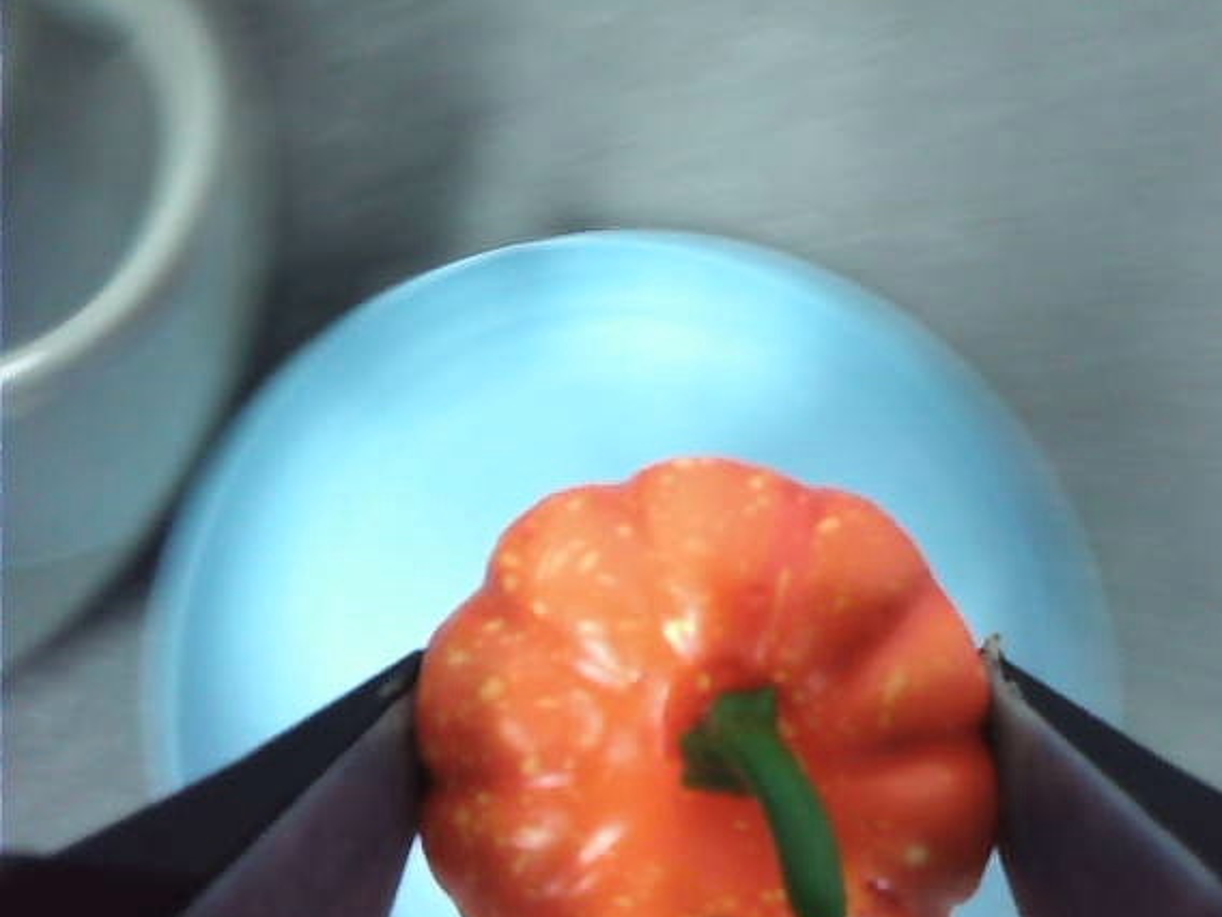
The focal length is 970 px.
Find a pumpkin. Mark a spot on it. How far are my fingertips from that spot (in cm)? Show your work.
Where the fingertips would meet: pixel (705, 677), depth ≈ 13.4 cm
Pumpkin: pixel (711, 728), depth ≈ 10.0 cm
Ahead = object depth - fingertip depth = 10.0 - 13.4 = -3.4 cm
Right of the fingertips ≈ 0.1 cm
Down from the fingertips ≈ -0.1 cm
Total distance = sqrt(ahead^2 + right^2 + down^2) = sqrt((-3.4)^2 + 0.1^2 + (-0.1)^2) = 3.4 cm
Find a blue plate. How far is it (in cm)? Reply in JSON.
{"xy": [624, 405], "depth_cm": 24.0}
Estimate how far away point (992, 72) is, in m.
0.267
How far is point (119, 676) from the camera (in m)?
0.226
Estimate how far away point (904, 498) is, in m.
0.238
